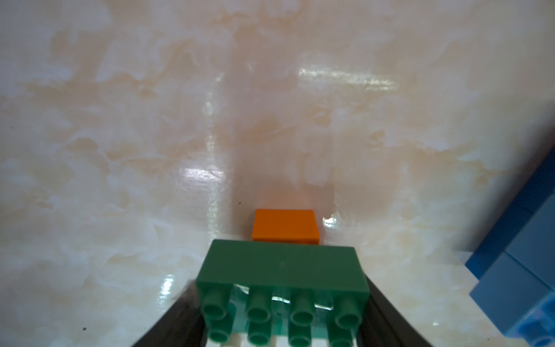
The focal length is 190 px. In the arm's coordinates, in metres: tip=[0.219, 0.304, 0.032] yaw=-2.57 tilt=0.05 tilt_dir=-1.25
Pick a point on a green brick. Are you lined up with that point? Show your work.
Green brick: at (299, 286)
Going straight down, the gripper lands at: (278, 280)
Error right in the image ~ 0.006 m
Error up in the image ~ 0.025 m (measured parallel to the ground, though from here the point appears below the landing spot)
Image right, in the arm's axes = (cos(yaw), sin(yaw)) = (cos(-2.57), sin(-2.57)) = (-0.841, -0.541)
Image up, in the arm's axes = (-sin(yaw), cos(yaw)) = (0.541, -0.841)
Move = error right * image right + error up * image up = 0.006 * (-0.841, -0.541) + 0.025 * (0.541, -0.841) = (0.008, -0.024) m
New position = tip + move = (0.219, 0.304) + (0.008, -0.024) = (0.227, 0.280) m
Length of the move = sqrt(0.008**2 + (-0.024)**2) = 0.025 m
Lined up (within 0.02 m)? 0.025 >= 0.02, so no
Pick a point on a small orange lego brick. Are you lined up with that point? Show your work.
Small orange lego brick: at (280, 225)
Going straight down, the gripper lands at: (278, 280)
Error right in the image ~ 0.000 m
Error up in the image ~ 0.022 m
Image right, in the arm's axes = (cos(yaw), sin(yaw)) = (cos(-2.57), sin(-2.57)) = (-0.841, -0.541)
Image up, in the arm's axes = (-sin(yaw), cos(yaw)) = (0.541, -0.841)
Move = error right * image right + error up * image up = 0.000 * (-0.841, -0.541) + 0.022 * (0.541, -0.841) = (0.012, -0.019) m
New position = tip + move = (0.219, 0.304) + (0.012, -0.019) = (0.231, 0.285) m
Length of the move = sqrt(0.012**2 + (-0.019)**2) = 0.022 m
Lined up (within 0.02 m)? 0.022 >= 0.02, so no
